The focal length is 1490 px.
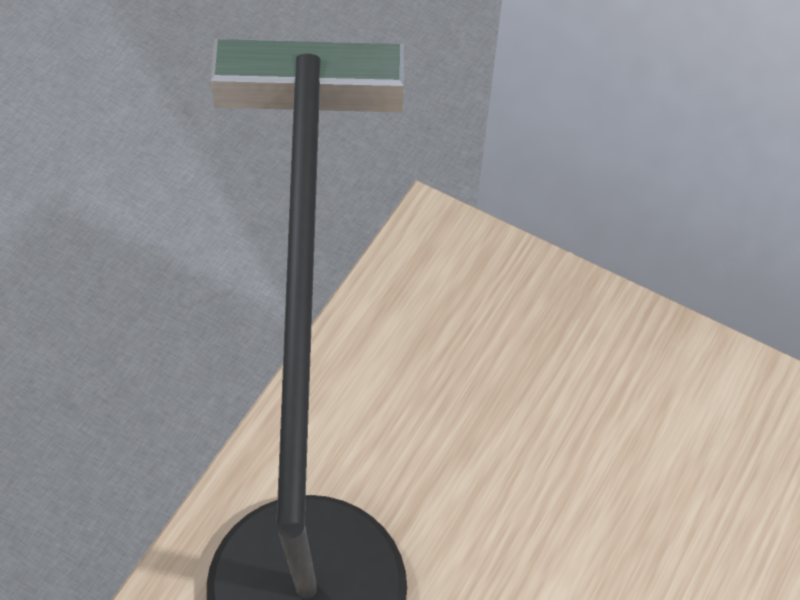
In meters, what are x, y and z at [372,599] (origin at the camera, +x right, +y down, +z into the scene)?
(-0.015, 0.167, 0.830)

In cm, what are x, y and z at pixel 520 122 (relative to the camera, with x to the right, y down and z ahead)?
(9.2, -13.6, 113.9)

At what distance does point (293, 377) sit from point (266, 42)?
16.7 cm

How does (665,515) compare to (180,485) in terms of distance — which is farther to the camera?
(180,485)

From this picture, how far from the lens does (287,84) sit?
695 mm

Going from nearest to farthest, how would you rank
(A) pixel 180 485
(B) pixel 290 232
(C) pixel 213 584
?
(B) pixel 290 232
(C) pixel 213 584
(A) pixel 180 485

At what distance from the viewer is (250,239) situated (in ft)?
6.993

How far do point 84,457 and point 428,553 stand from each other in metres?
1.151

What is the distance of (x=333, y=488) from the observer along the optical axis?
88.7 centimetres

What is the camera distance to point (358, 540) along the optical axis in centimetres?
85.0

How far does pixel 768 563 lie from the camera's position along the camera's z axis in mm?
869

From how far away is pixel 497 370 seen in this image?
93.5cm

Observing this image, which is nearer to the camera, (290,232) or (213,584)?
(290,232)

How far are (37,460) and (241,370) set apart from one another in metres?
0.291

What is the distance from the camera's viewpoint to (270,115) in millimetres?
2259

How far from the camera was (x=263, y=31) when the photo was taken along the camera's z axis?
2.353 metres

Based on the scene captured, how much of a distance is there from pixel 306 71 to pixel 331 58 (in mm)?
16

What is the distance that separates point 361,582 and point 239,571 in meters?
0.069

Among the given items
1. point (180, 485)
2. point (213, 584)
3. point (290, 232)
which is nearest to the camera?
point (290, 232)

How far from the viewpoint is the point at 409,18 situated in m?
2.379

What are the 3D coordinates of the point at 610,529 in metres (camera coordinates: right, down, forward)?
(0.124, 0.135, 0.878)

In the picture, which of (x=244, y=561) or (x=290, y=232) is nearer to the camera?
(x=290, y=232)

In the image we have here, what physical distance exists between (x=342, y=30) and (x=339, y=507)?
1.597 m
